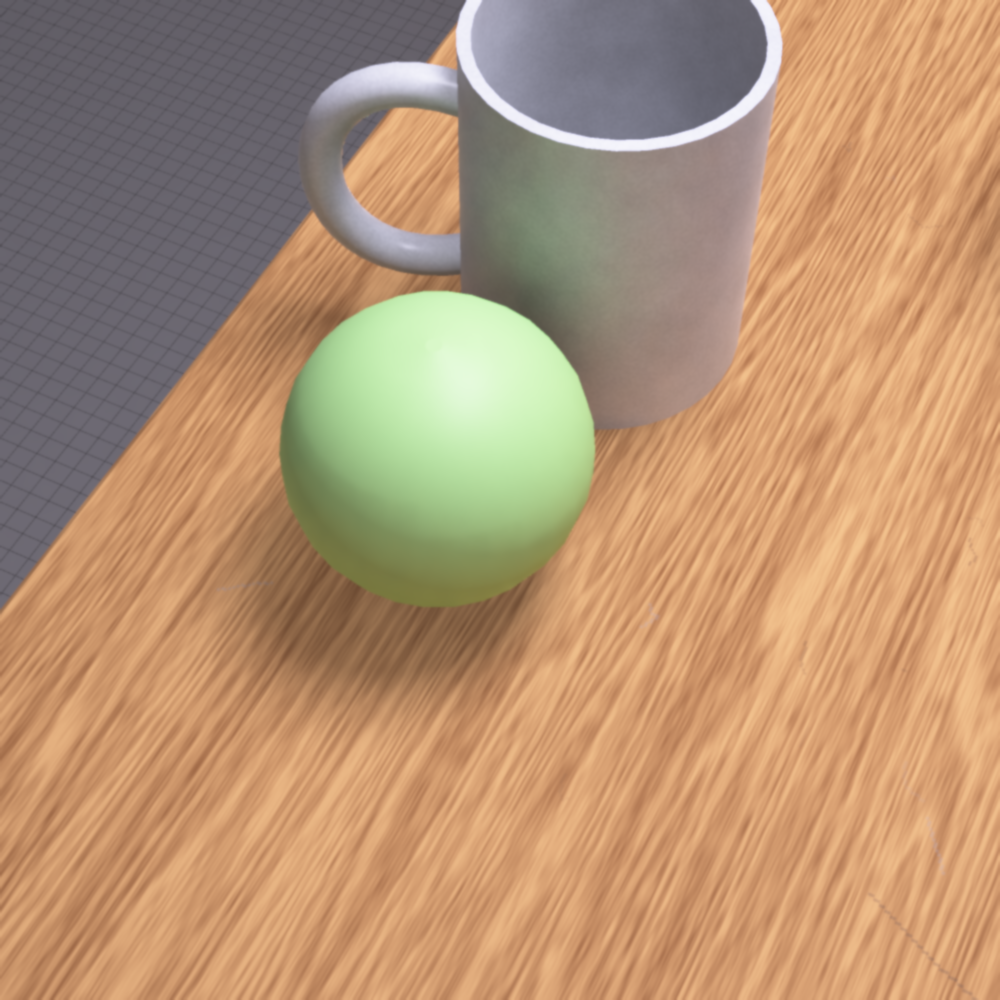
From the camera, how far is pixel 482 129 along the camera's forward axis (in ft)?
1.345

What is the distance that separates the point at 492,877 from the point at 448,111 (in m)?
0.164

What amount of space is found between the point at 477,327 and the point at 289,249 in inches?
4.64

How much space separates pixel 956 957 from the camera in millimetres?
386

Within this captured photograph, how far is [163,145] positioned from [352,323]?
55.70 inches

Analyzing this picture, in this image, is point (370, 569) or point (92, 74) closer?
point (370, 569)

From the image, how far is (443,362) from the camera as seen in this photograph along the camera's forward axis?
1.279 ft

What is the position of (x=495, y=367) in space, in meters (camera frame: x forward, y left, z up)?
(0.392, 0.001, 0.026)

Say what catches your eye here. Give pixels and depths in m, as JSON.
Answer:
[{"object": "ball", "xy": [437, 449], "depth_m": 0.385}]

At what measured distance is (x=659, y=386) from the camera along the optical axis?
1.497 ft

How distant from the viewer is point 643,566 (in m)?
0.442

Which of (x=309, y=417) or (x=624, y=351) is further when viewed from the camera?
(x=624, y=351)

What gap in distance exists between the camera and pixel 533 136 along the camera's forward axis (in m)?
0.398

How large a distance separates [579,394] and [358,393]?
0.159 feet

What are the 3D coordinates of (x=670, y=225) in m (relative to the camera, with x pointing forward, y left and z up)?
(0.413, -0.036, 0.058)

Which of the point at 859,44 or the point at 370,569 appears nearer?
the point at 370,569

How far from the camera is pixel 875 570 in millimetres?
442

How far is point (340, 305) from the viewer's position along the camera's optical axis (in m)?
0.489
